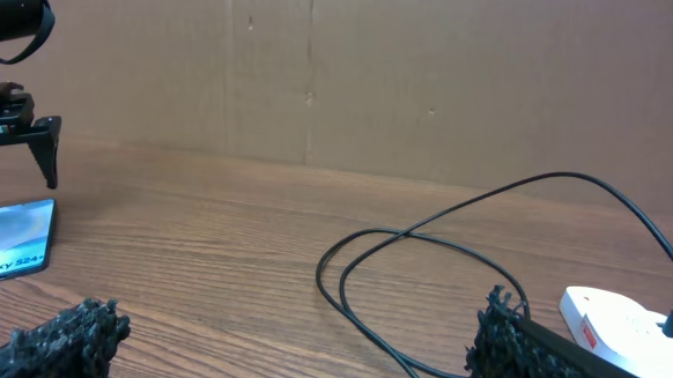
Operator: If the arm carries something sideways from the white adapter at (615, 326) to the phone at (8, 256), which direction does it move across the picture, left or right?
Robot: left
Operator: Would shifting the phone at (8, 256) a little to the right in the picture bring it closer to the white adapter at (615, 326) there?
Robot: yes
